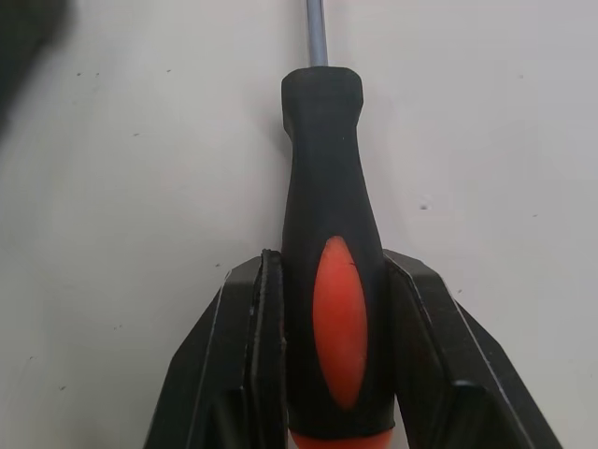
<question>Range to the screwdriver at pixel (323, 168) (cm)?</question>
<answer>8.7 cm.</answer>
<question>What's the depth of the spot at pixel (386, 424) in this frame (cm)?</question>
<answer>7.6 cm.</answer>
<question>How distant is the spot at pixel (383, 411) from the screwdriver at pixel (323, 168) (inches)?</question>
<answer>2.1 in.</answer>
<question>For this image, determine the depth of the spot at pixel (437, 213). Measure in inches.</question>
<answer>4.0 in.</answer>
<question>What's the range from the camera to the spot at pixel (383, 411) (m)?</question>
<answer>0.075 m.</answer>
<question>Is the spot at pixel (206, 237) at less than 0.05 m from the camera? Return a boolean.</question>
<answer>False</answer>
